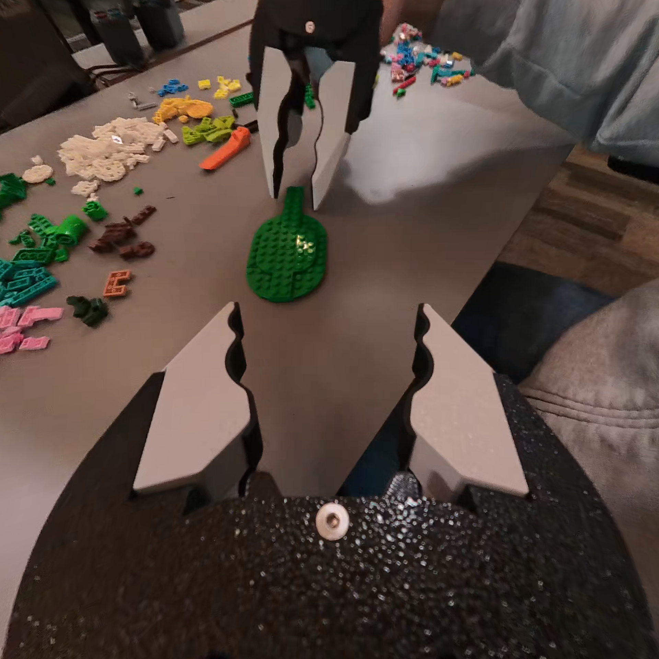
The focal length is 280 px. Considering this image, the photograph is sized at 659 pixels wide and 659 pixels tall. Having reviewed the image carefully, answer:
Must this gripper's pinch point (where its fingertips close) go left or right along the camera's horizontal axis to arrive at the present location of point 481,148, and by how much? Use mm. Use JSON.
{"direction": "right", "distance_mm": 161}

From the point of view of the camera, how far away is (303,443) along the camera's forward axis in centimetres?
16.3

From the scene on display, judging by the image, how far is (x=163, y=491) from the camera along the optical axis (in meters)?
0.058

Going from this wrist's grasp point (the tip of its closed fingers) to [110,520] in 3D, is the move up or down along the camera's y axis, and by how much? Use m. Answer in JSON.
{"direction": "down", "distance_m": 0.052}

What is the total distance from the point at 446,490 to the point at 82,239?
0.340 m

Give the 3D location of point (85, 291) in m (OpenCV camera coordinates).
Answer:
(-0.199, -0.031, 0.225)

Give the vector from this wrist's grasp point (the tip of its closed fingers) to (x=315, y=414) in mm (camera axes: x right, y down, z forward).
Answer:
(-9, 68, 18)

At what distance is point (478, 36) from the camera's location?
22.3 centimetres

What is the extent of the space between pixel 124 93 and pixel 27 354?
1.343 feet

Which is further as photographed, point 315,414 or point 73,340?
point 73,340

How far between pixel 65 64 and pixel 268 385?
63.7cm

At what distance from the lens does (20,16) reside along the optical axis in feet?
1.295

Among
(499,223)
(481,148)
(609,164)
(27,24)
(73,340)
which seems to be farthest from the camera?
(27,24)

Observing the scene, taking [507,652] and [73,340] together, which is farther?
[73,340]

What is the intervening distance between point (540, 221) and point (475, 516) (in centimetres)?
154.5

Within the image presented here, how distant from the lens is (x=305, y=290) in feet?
0.686

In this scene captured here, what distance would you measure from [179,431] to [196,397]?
0.011m

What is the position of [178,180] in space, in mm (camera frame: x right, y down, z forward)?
(-159, -158, 292)

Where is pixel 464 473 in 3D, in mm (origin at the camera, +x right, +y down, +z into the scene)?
(30, 32, 61)

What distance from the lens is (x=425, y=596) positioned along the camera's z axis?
0.041 metres

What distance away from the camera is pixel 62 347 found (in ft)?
0.660

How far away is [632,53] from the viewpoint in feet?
0.628

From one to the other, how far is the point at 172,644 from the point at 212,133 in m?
0.409

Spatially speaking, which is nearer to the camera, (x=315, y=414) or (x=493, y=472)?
(x=493, y=472)

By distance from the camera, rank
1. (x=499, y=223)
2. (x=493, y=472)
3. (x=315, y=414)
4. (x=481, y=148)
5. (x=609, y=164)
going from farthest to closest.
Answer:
1. (x=609, y=164)
2. (x=481, y=148)
3. (x=499, y=223)
4. (x=315, y=414)
5. (x=493, y=472)

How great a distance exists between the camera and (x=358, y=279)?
21.9 centimetres

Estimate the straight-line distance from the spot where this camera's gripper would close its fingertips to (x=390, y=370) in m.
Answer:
0.065
